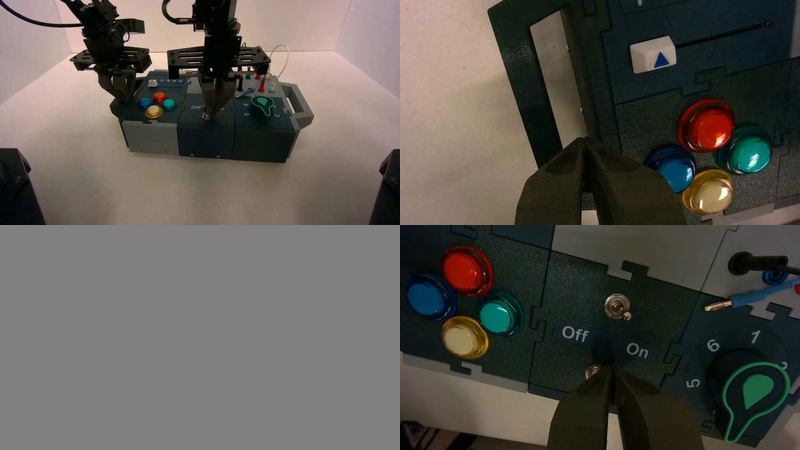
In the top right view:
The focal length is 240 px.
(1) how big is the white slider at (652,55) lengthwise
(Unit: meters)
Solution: 0.020 m
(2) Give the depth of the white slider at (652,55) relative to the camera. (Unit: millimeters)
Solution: 106 mm
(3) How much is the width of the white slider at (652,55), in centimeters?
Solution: 1.4 cm
